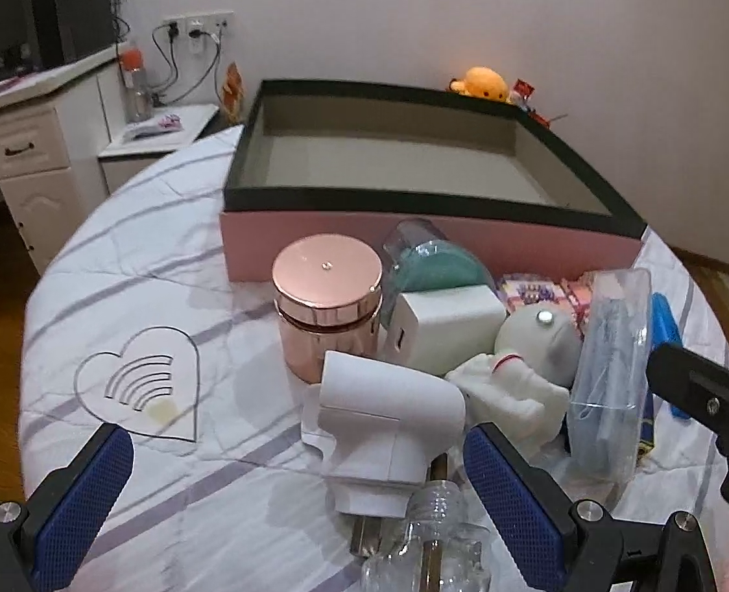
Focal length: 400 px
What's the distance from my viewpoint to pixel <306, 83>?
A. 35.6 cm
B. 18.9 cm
A. 35.6 cm
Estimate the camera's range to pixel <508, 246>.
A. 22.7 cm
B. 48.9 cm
A. 22.7 cm
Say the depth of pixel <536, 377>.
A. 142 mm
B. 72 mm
A. 142 mm
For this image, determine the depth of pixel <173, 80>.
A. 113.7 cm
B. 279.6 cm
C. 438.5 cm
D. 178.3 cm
A. 113.7 cm
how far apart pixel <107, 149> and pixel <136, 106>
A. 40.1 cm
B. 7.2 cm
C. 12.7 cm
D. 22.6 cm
D. 22.6 cm
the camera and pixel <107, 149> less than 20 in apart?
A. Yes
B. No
B. No
